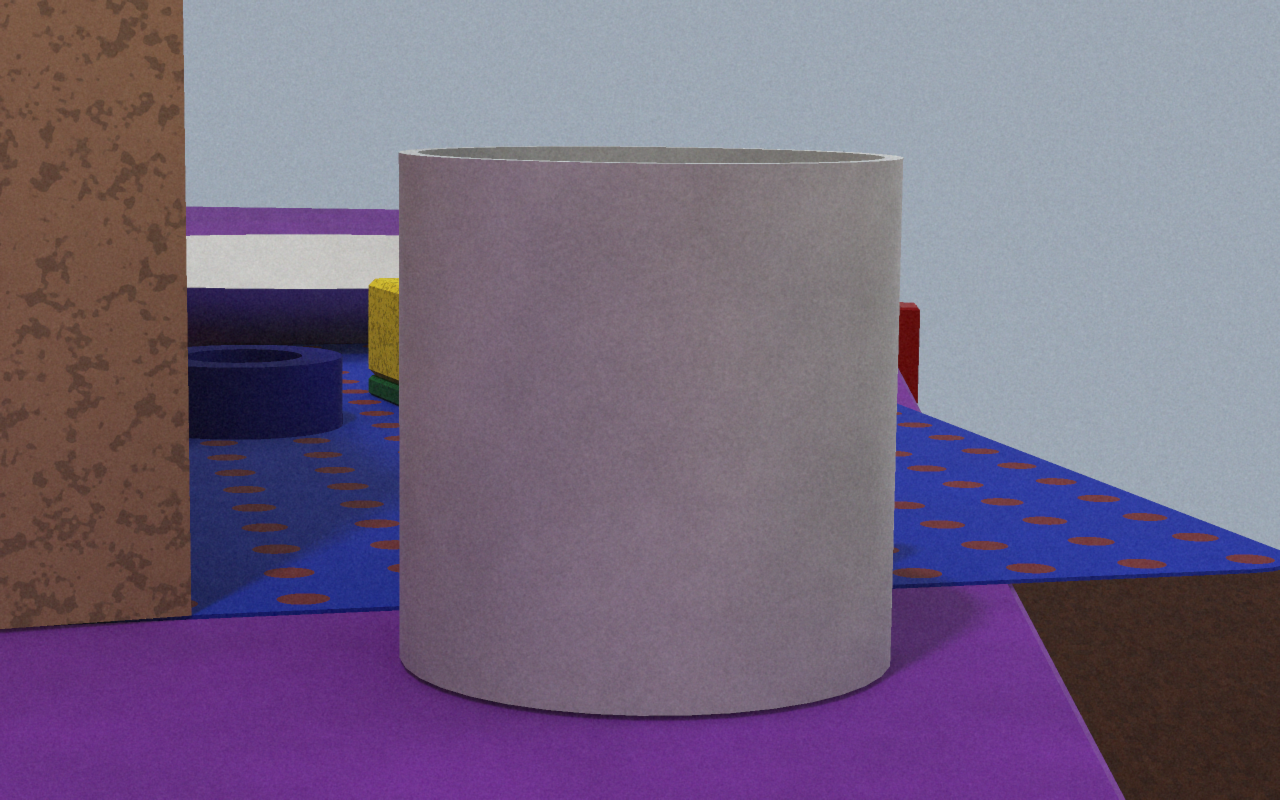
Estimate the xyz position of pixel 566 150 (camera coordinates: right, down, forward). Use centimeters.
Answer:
(-1.3, -4.4, 43.3)

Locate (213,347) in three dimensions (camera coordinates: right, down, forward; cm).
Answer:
(-11.9, -1.5, 68.0)

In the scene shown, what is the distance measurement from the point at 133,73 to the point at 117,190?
2.0cm

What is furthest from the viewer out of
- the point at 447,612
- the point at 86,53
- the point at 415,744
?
the point at 86,53

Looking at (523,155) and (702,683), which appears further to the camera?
(523,155)

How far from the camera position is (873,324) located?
0.380 meters

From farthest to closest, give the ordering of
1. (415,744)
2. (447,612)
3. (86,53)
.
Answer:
(86,53)
(447,612)
(415,744)

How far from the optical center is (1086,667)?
4.261m

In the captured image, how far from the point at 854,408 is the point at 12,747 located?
13.6cm

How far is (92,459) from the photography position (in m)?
0.423

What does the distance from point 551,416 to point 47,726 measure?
88mm

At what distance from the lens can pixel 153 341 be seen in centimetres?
42.4

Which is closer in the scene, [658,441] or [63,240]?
[658,441]

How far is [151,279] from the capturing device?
1.385ft

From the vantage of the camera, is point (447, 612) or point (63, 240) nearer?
point (447, 612)

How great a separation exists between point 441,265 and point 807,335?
5.7 cm

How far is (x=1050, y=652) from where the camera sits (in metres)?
4.369

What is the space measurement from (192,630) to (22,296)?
65mm

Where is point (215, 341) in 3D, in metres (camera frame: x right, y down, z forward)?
(-0.151, -0.021, 0.864)

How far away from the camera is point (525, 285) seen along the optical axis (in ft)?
1.195

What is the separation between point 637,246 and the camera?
359 mm

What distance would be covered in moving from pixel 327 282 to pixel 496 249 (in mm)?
671

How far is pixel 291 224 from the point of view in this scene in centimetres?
153.1
